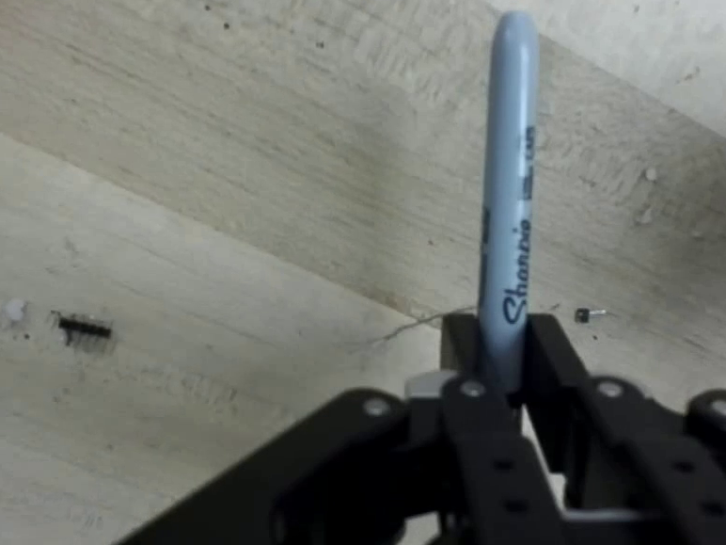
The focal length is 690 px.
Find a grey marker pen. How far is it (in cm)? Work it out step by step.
Location: (508, 200)
Opposite edges: (482, 201), (531, 203)
Size in pixels = √((531 − 482)² + (203 − 201)²) = 49 px
Physical size ≈ 1.1 cm
Depth = focal length × physical size / size in pixels = 690 × 1.1 / 49 = 15.5 cm
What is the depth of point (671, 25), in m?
0.202
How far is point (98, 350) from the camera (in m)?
0.215
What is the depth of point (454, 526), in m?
0.101
